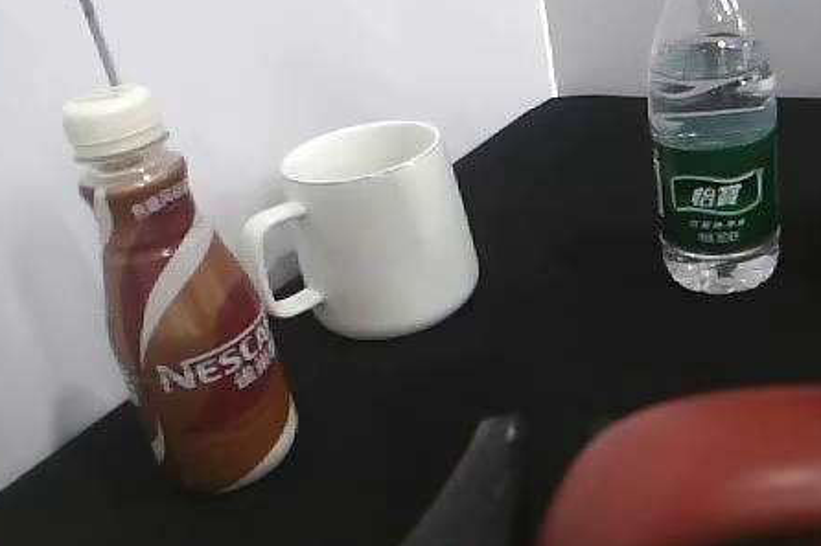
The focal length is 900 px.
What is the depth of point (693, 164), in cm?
42.9
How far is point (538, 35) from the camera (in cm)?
80.2
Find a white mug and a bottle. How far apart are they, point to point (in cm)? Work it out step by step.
White mug: pixel (376, 208), depth ~ 44.3 cm
Bottle: pixel (188, 324), depth ~ 34.3 cm
Difference in the image plane ~ 7.1 cm
Depth difference = 44.3 - 34.3 = 10.0 cm
Distance = sqrt(difference in the image plane**2 + depth difference**2) = sqrt(7.1**2 + 10.0**2) = 12.3 cm
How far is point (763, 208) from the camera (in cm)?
43.8
